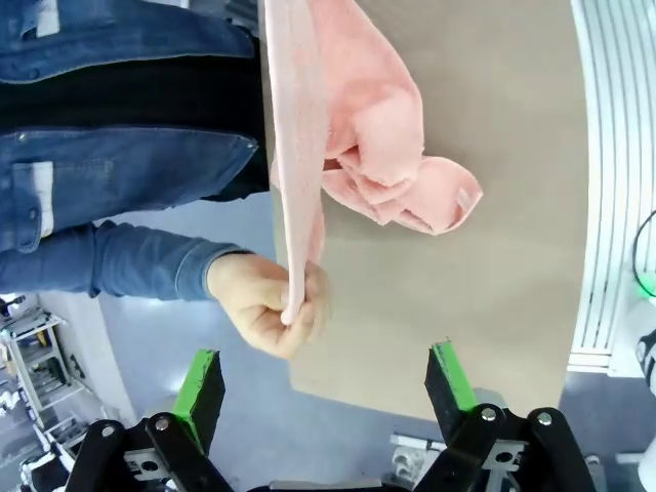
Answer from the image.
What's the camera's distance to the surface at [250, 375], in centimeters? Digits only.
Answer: 221.1
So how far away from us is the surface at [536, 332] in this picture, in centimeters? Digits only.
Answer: 57.3
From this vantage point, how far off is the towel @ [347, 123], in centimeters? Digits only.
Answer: 54.8
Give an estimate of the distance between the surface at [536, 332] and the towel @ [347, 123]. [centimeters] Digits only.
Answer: 47.8
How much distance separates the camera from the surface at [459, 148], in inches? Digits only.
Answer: 22.3
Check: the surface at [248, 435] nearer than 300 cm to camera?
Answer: Yes
